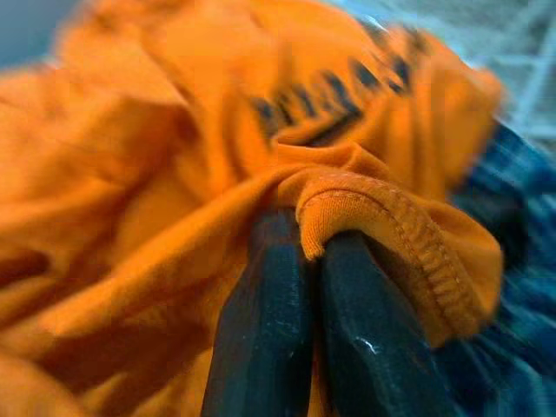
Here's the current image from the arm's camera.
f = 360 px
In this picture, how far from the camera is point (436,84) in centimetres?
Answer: 11.5
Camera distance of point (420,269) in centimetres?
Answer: 7.7
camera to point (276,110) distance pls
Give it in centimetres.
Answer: 11.1
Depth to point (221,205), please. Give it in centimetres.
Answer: 9.2
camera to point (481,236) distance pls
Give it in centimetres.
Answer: 9.6
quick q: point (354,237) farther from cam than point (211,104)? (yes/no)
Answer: No.
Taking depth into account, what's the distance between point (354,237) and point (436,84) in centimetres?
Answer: 7.2
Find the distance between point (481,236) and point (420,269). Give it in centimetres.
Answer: 3.2
